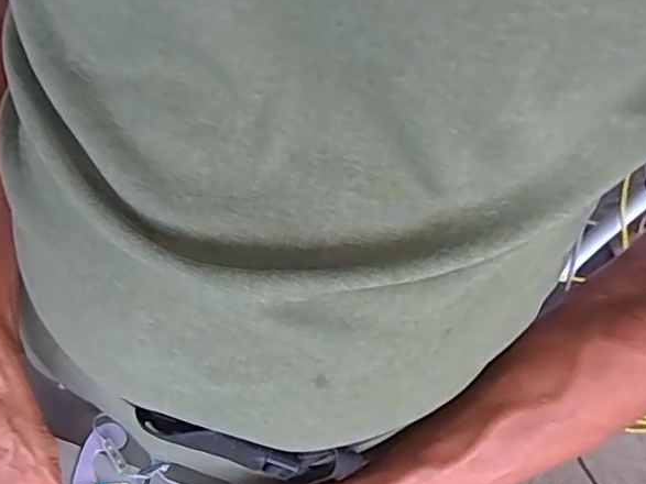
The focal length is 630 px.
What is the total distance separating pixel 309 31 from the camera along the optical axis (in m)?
0.215

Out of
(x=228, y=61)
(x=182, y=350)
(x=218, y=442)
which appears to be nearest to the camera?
(x=228, y=61)

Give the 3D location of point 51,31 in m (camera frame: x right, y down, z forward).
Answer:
(-0.116, -0.088, 0.268)

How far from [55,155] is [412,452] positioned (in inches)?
9.45

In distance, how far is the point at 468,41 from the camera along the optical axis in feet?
0.649

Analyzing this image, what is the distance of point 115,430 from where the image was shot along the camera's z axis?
435 mm

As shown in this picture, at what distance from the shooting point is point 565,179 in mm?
263

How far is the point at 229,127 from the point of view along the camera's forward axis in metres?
0.251

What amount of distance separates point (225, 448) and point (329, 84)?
0.572 ft

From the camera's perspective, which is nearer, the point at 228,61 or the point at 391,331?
the point at 228,61

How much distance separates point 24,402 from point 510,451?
274 mm

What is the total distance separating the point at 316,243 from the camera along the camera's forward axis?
25.4 cm

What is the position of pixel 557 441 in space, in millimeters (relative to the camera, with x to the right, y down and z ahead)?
(117, 105, 339)

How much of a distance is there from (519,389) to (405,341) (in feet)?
0.334

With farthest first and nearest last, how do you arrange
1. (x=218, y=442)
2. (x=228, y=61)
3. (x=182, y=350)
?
(x=218, y=442) → (x=182, y=350) → (x=228, y=61)

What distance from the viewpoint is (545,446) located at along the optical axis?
1.117ft

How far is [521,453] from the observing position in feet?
1.123

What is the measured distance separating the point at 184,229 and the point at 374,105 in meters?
0.083

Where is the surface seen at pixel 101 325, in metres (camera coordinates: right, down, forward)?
(-0.099, 0.037, 0.267)

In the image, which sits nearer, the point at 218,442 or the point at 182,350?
the point at 182,350

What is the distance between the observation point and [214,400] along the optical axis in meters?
0.273

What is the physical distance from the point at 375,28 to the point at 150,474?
1.120 ft

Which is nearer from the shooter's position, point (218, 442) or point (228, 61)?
point (228, 61)
